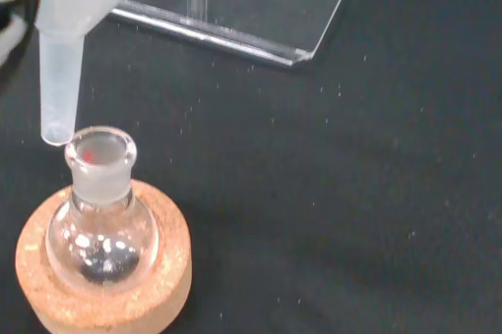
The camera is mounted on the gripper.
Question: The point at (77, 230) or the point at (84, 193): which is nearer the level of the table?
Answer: the point at (77, 230)

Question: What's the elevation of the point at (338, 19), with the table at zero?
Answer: 0.0 inches

